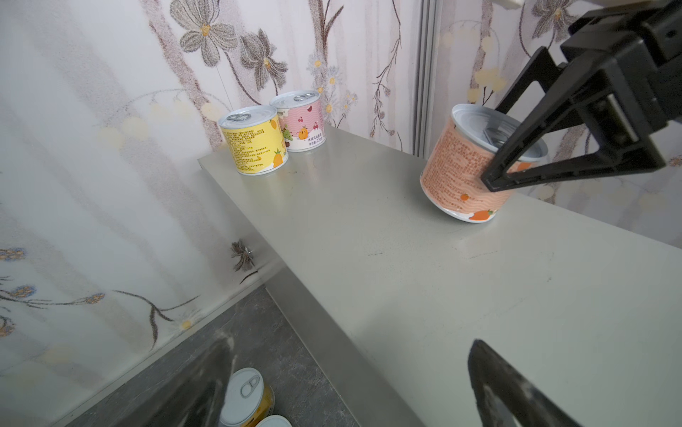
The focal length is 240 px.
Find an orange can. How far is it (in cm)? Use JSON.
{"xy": [456, 168], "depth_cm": 18.3}
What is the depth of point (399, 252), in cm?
19.6
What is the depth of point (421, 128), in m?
0.88
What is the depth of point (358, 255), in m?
0.20
